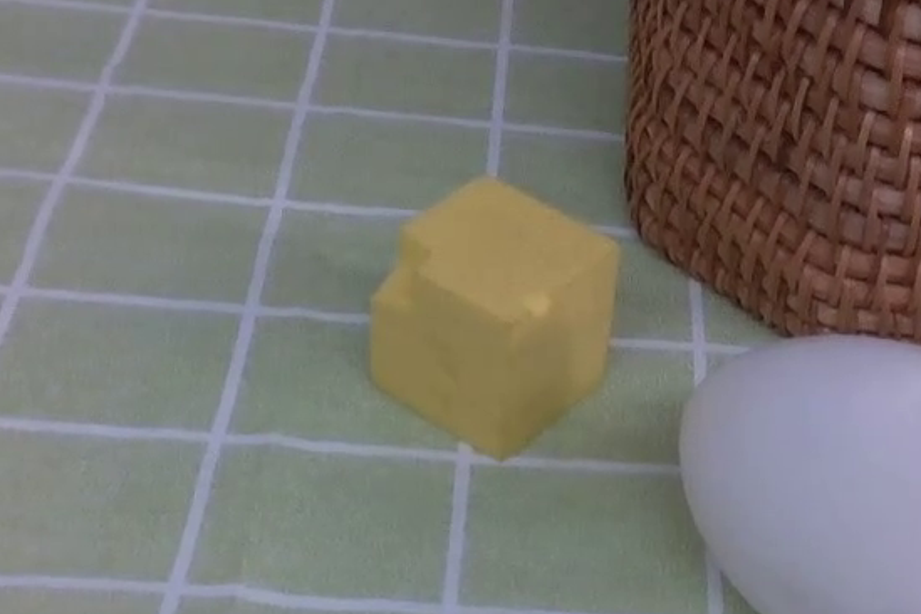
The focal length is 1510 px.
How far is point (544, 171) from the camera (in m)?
0.36
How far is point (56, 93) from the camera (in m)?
0.36
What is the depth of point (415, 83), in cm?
38.2
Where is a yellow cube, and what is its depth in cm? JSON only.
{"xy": [489, 344], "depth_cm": 27.0}
